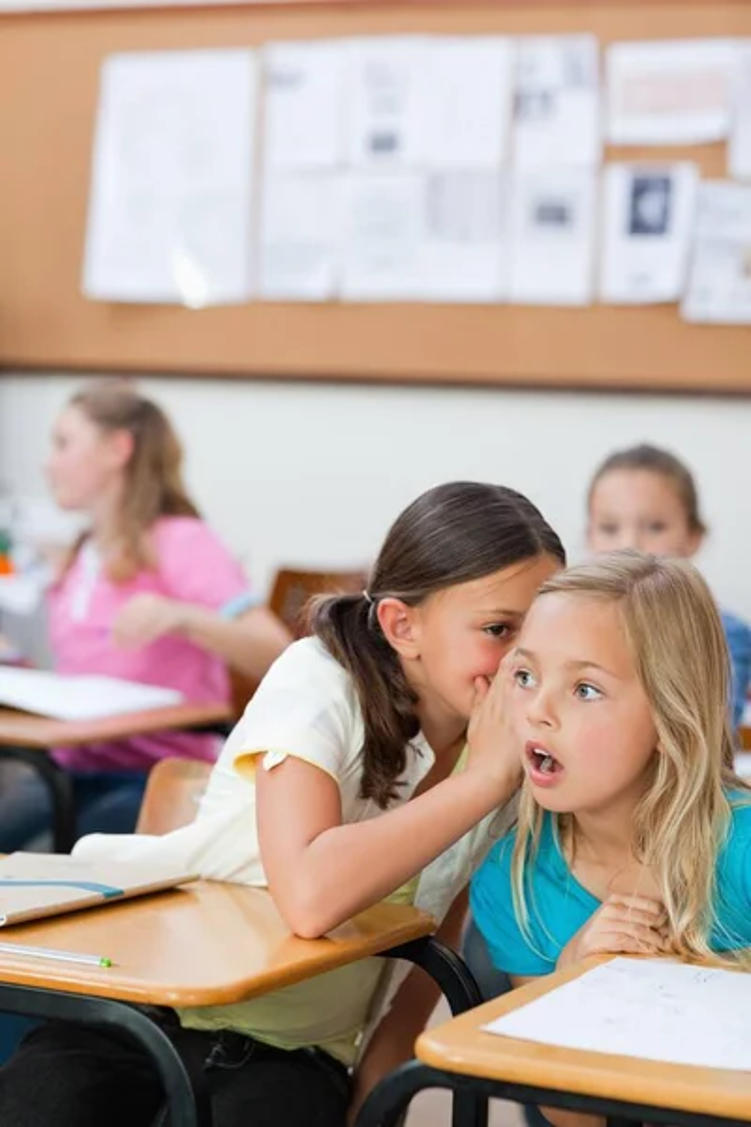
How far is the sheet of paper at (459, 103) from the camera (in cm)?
455.5
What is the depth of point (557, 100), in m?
4.45
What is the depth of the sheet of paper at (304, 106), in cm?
469.5
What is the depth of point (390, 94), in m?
4.63
